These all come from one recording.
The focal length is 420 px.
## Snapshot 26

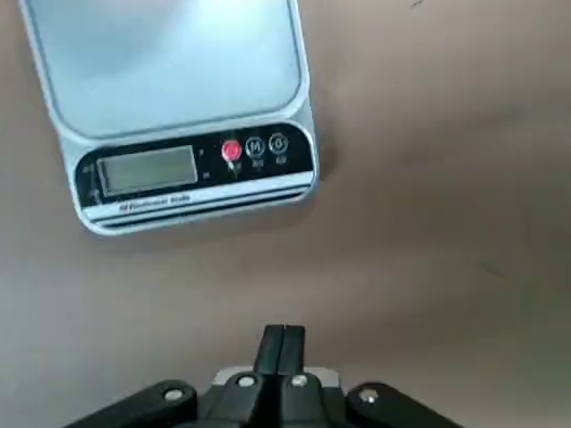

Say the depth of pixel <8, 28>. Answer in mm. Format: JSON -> {"result_mm": 256}
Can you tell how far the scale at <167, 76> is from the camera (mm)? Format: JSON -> {"result_mm": 237}
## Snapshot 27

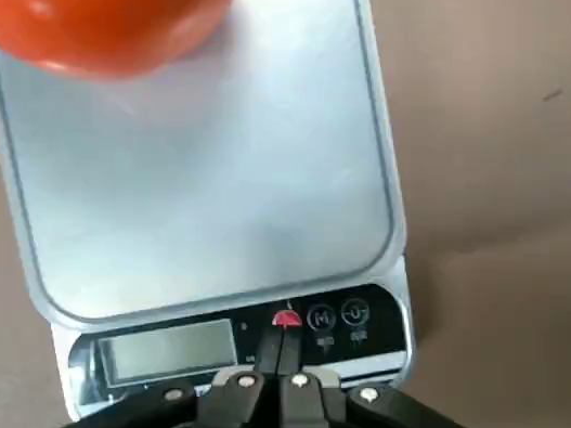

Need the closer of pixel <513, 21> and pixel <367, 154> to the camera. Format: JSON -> {"result": "pixel <367, 154>"}
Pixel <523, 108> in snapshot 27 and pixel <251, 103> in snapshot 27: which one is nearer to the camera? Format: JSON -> {"result": "pixel <251, 103> in snapshot 27"}
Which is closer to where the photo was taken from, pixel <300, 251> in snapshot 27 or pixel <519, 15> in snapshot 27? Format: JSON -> {"result": "pixel <300, 251> in snapshot 27"}
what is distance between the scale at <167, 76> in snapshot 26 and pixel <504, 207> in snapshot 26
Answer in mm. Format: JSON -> {"result_mm": 257}
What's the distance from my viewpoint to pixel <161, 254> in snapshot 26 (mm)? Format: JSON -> {"result_mm": 284}
